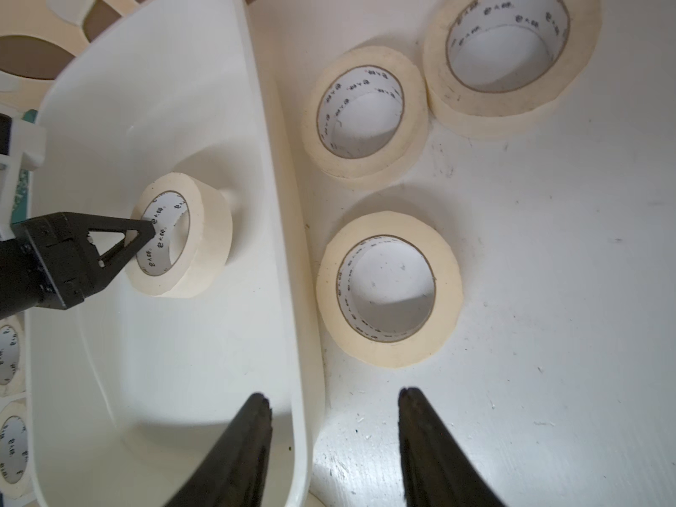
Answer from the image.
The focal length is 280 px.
In this picture, how far from the camera is the point at (640, 416)? A rough figure will do.
Answer:
Estimated at 0.20m.
So how far away from us is the point at (216, 438) in this picture? A rough figure will do.
Answer:
It's roughly 0.31m from the lens.
Range to the point at (189, 313)? A rough figure will do.
Answer:
0.33m from the camera.
distance from the point at (546, 28) to the point at (579, 138)? A rough figure will do.
Answer:
0.09m
depth of the point at (324, 205)
A rough figure will do.
Answer:
Roughly 0.29m.
Where along the depth axis is the point at (510, 376), counting from the camera? A rough figure will do.
Answer:
0.23m from the camera.
